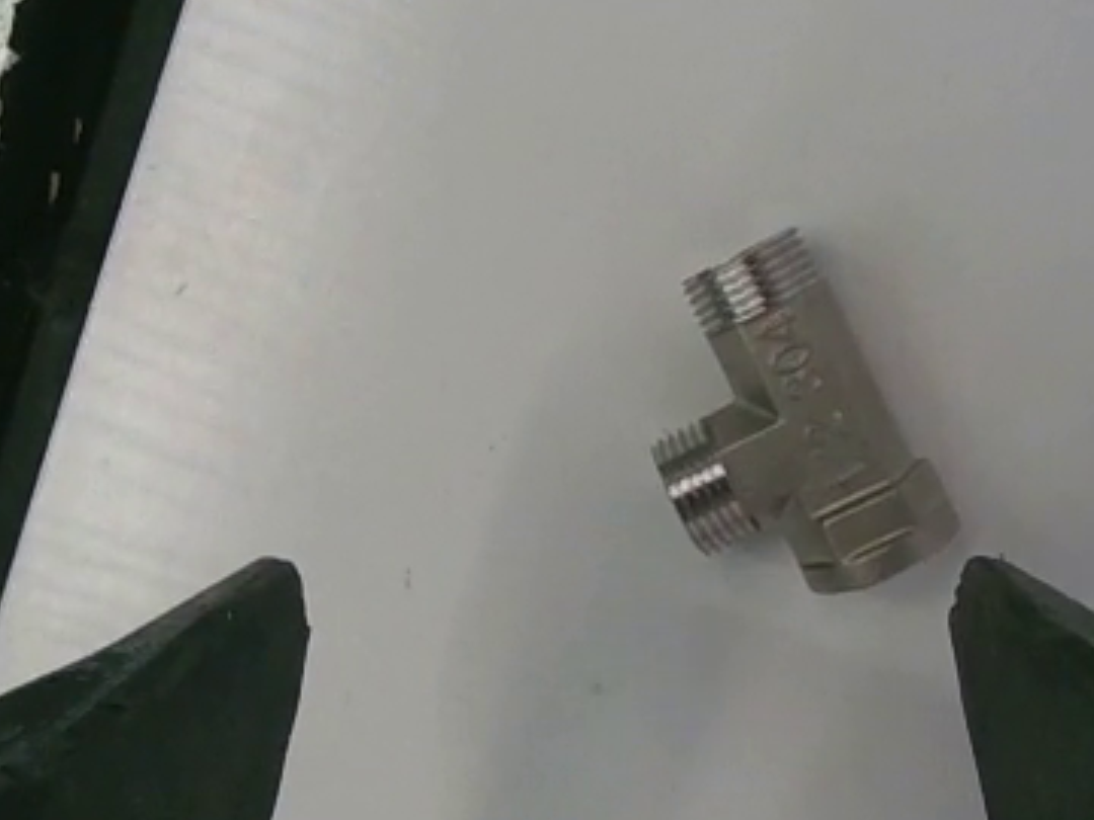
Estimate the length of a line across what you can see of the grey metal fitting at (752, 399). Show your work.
Actual size ≈ 5.4 cm
Opposite edges: (686, 283), (861, 588)
Size in pixels = sqrt((861 - 686)^2 + (588 - 283)^2) = 352 px
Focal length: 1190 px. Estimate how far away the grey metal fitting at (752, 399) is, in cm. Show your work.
Depth = focal length * actual size / size in pixels = 1190 * 5.4 / 352 = 18.3 cm
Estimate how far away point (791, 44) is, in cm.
18.9
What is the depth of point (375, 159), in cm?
19.1
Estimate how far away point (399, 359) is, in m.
0.196
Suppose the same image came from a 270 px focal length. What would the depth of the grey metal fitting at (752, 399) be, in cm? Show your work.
Depth = focal length * actual size / size in pixels = 270 * 5.4 / 352 = 4.1 cm
